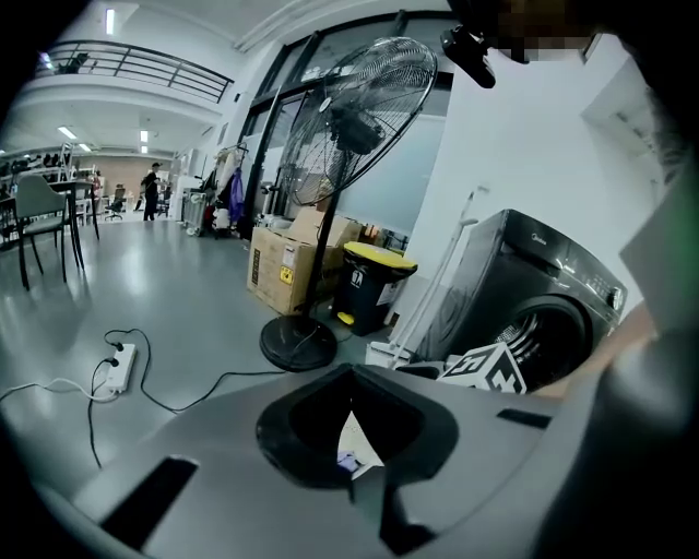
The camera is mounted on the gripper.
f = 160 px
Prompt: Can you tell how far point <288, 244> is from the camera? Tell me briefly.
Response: Depth: 34.3 in.

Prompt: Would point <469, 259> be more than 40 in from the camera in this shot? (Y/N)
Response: N.

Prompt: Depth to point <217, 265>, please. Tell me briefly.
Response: Looks like 53.9 in.

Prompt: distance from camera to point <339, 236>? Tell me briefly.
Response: Looks like 46.2 in.

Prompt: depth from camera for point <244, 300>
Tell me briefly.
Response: I'd estimate 40.1 in.

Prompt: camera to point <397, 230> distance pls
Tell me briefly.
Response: Around 58.6 in.

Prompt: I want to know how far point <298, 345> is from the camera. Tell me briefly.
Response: The camera is 29.5 in from point <298, 345>.

